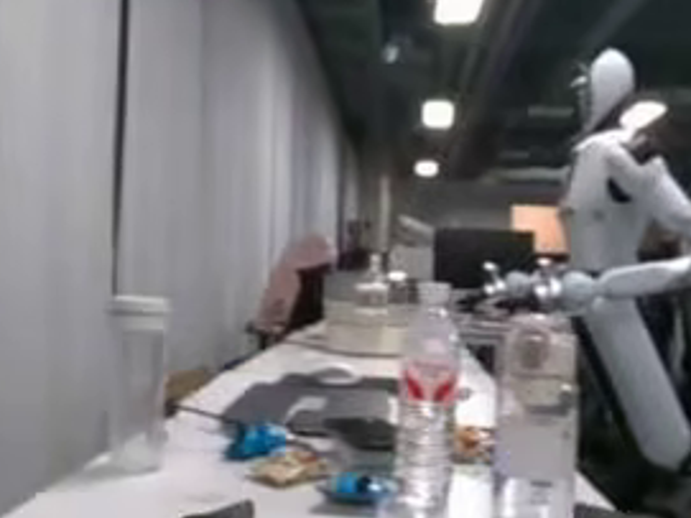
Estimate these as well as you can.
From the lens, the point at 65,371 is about 2.70 m away.
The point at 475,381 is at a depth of 1.79 m.
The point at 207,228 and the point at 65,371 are 1.92 m apart.
